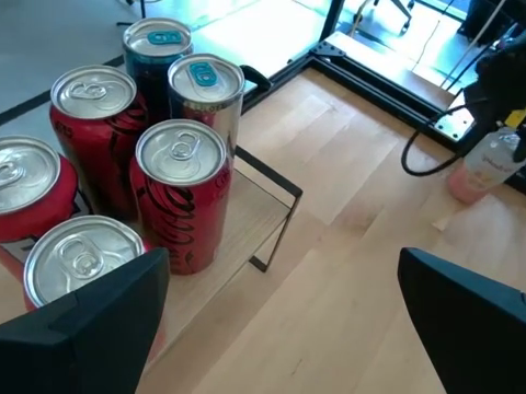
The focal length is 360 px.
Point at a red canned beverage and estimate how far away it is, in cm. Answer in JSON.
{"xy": [180, 169], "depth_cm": 21.0}
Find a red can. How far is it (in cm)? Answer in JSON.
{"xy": [96, 111], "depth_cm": 22.7}
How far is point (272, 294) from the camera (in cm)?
45.7
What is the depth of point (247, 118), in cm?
63.6
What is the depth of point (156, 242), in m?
0.252
